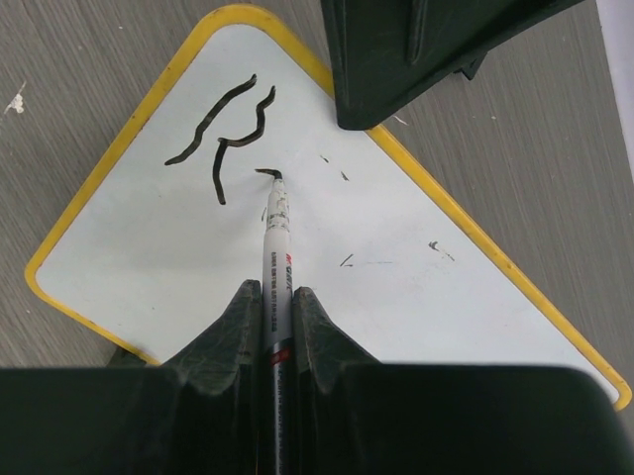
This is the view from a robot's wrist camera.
Prompt: Which is farther out, the point at (294, 410) or the point at (26, 39)?
[A] the point at (294, 410)
[B] the point at (26, 39)
Response: B

Prompt: How far from the point at (26, 39) is the point at (608, 71)?
[A] 10.8 centimetres
[B] 60.3 centimetres
[C] 34.0 centimetres
[D] 19.1 centimetres
Response: B

Prompt: Please report the distance between the lens and the point at (608, 71).
[A] 53.5 centimetres
[B] 84.2 centimetres
Response: A

Prompt: depth of the point at (76, 298)
[A] 44.1 centimetres
[B] 12.8 centimetres
[C] 81.9 centimetres
[D] 23.8 centimetres
Response: D

Prompt: In this picture, how far from the camera is the point at (581, 260)?
[A] 26.2 centimetres
[B] 53.1 centimetres
[C] 107.6 centimetres
[D] 218.3 centimetres
Response: B

Prompt: Range to the point at (90, 246)?
[A] 11.3 centimetres
[B] 21.0 centimetres
Response: B

Prompt: Please tell me the depth of the point at (56, 46) as seen from the camera.
[A] 25.9 centimetres
[B] 15.8 centimetres
[C] 5.9 centimetres
[D] 9.6 centimetres
Response: A

Prompt: Calculate the distance from the point at (294, 410) to the point at (581, 260).
[A] 53.7 centimetres
[B] 92.0 centimetres
Response: A

